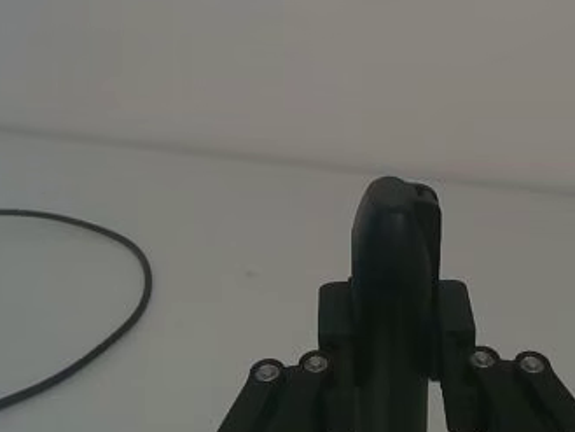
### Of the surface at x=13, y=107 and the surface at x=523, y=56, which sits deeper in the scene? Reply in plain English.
The surface at x=13, y=107, it's more distant.

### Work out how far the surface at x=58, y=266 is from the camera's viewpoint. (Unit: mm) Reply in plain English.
Approximately 445mm.

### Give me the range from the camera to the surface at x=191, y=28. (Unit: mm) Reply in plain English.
The depth is 581mm.

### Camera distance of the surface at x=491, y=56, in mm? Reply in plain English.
Maybe 529mm.

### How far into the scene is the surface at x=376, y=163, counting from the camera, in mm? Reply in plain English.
Roughly 601mm from the viewpoint.

